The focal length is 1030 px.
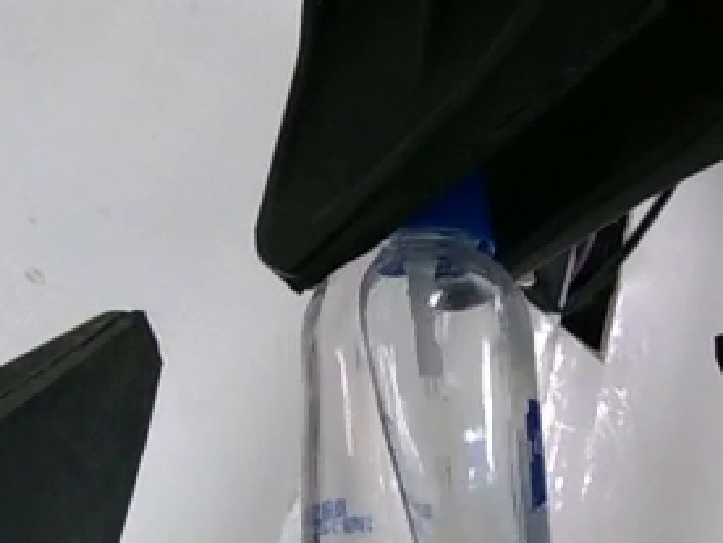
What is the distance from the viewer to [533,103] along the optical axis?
121 millimetres

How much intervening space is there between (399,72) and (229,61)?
439mm

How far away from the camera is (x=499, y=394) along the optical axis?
12.4 cm

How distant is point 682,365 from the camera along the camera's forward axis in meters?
0.649

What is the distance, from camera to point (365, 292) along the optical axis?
5.15 inches

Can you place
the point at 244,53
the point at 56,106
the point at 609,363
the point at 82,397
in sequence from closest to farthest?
the point at 82,397, the point at 56,106, the point at 244,53, the point at 609,363

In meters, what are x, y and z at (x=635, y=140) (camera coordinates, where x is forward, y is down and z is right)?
(0.138, -0.018, 0.038)

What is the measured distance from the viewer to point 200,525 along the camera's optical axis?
0.436m

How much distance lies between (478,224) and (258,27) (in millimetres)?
462

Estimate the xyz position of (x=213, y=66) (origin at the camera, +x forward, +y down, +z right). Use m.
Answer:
(0.549, -0.108, -0.077)

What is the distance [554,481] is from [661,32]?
17.18 inches

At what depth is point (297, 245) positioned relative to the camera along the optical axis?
142 mm

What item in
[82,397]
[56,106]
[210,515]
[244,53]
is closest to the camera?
[82,397]

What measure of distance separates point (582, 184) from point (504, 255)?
0.016 metres

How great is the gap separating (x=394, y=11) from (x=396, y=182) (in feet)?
0.078

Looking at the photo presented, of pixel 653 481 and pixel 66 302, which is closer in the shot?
pixel 66 302

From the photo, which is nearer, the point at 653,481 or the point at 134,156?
the point at 134,156

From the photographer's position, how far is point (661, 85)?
13.7 cm

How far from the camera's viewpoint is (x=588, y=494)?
55.5 centimetres

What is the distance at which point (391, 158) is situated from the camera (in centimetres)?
13.0

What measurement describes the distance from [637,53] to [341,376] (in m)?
0.061

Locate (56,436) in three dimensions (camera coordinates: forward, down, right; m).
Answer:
(0.119, 0.018, -0.033)
